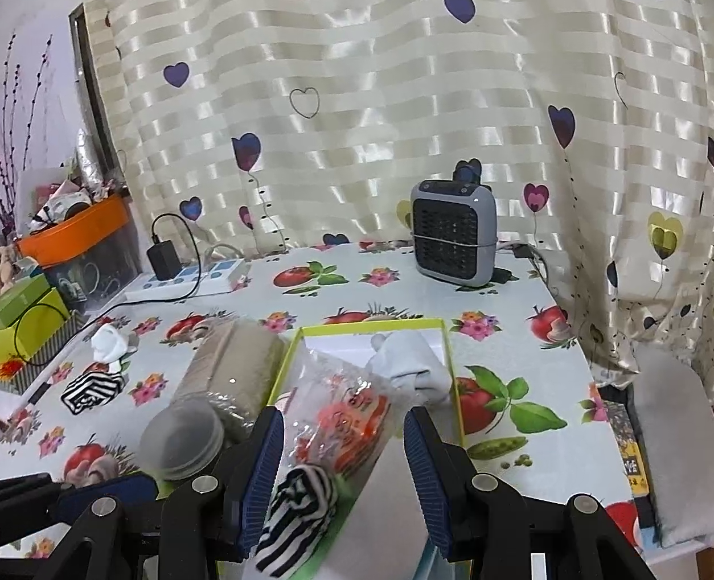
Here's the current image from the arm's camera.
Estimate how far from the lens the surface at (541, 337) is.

33.6 centimetres

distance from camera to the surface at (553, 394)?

26.7 centimetres

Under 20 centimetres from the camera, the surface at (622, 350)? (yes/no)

No

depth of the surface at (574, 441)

21.9 centimetres

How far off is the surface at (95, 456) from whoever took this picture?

26.5 centimetres

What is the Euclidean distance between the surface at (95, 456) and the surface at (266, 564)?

26.0 centimetres

